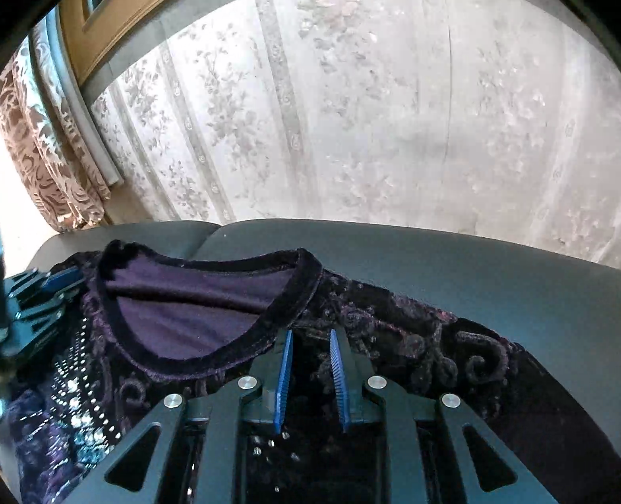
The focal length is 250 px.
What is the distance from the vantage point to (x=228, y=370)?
0.357 feet

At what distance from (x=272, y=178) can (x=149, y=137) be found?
0.308m

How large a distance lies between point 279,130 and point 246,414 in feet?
1.103

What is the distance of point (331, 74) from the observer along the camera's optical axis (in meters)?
0.228

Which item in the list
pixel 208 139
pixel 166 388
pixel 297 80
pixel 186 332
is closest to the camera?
pixel 166 388

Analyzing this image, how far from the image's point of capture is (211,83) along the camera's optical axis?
275 mm

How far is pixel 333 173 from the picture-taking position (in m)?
0.332

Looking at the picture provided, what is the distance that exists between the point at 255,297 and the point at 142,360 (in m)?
0.088

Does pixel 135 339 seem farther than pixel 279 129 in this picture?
No

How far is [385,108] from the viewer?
0.236m

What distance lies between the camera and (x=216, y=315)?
14.5 centimetres

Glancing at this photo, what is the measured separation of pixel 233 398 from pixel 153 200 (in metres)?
0.652

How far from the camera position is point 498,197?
0.239 metres

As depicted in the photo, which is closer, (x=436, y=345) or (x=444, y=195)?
(x=436, y=345)

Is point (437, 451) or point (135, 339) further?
point (135, 339)

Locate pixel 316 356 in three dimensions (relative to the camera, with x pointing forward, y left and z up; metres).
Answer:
(0.112, -0.003, -0.052)

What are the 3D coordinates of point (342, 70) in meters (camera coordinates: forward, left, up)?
(0.221, -0.036, 0.212)

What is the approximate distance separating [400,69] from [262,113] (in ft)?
0.634

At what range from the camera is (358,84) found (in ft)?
0.745

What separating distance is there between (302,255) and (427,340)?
9.5cm

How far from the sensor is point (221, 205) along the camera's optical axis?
47.2 cm

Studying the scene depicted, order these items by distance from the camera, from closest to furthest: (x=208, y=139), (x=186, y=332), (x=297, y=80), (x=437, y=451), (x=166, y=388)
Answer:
(x=437, y=451), (x=166, y=388), (x=186, y=332), (x=297, y=80), (x=208, y=139)

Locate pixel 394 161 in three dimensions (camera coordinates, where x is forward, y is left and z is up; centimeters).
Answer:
(28.2, -10.7, 11.8)
